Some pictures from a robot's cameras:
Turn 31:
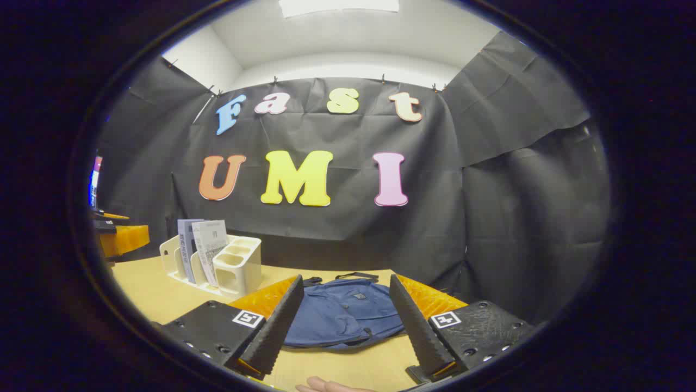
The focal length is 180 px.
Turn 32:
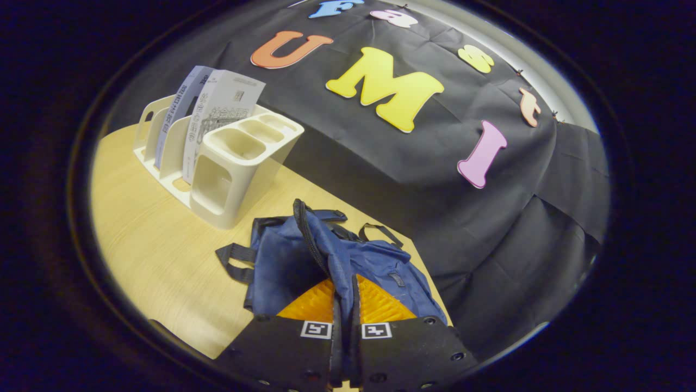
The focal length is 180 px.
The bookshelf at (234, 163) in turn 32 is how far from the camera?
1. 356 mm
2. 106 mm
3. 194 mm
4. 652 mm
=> 3. 194 mm
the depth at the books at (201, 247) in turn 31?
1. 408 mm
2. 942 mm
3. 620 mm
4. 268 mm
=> 1. 408 mm
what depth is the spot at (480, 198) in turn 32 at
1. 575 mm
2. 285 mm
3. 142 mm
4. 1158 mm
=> 1. 575 mm
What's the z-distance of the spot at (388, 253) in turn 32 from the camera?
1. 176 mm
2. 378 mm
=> 2. 378 mm
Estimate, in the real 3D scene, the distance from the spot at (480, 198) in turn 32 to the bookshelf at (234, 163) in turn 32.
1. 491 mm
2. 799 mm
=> 2. 799 mm
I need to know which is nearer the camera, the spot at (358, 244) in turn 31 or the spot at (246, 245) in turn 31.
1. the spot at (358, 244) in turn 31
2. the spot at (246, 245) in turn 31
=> 2. the spot at (246, 245) in turn 31
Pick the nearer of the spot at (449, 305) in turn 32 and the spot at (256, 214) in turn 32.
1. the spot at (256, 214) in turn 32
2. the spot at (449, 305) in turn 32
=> 1. the spot at (256, 214) in turn 32
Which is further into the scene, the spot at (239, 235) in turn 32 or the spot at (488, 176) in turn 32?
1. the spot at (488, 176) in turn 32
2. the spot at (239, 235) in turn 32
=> 1. the spot at (488, 176) in turn 32
